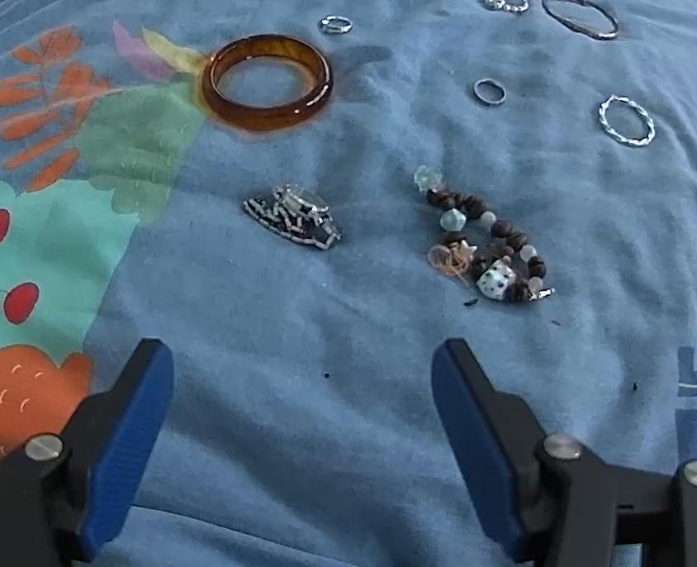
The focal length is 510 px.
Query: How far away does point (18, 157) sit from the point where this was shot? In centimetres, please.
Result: It's roughly 23.9 centimetres from the lens.
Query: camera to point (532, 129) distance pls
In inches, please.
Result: About 10.6 inches from the camera.
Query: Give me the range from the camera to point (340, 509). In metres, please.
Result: Close to 0.175 metres.
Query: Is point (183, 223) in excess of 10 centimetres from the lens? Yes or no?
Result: yes
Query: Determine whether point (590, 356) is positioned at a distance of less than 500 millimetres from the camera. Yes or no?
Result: yes
